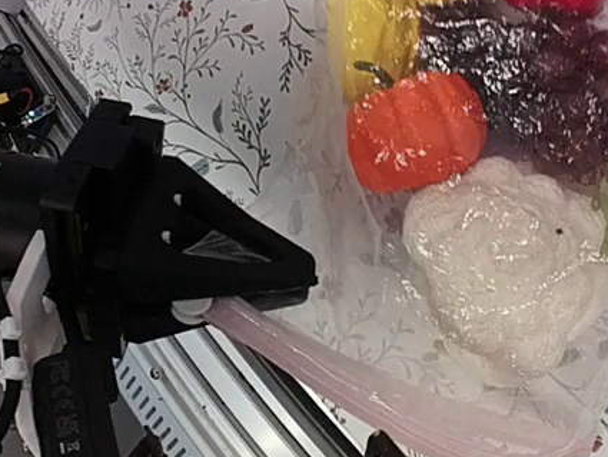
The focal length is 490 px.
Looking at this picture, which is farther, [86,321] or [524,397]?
[524,397]

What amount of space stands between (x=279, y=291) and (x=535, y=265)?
119 mm

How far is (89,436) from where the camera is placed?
0.121 meters

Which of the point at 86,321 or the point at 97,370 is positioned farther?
the point at 86,321

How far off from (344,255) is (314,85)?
0.407 ft

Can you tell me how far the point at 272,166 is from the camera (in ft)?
1.159

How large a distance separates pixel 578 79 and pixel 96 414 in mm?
242

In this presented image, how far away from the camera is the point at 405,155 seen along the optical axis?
0.234 meters

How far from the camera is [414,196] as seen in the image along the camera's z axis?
0.789 ft

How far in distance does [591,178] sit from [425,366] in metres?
0.150

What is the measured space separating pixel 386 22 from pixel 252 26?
0.529ft

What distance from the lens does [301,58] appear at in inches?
13.79

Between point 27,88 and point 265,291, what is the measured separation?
0.477 m

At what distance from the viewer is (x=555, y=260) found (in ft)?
0.684

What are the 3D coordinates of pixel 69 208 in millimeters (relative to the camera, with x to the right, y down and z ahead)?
(-73, -6, 140)

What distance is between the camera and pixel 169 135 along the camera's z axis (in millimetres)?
403

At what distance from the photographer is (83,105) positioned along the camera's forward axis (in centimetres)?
46.5

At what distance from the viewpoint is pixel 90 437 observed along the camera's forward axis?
121mm

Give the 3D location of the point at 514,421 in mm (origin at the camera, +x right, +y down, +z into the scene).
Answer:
(127, 115, 258)

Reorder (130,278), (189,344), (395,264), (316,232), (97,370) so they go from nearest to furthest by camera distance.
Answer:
1. (97,370)
2. (130,278)
3. (395,264)
4. (316,232)
5. (189,344)

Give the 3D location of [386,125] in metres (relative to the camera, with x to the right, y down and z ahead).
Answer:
(0.041, -0.050, 0.235)

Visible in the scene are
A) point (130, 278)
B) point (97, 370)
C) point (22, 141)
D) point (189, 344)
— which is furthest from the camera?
point (22, 141)

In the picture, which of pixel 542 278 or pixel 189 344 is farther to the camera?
pixel 189 344
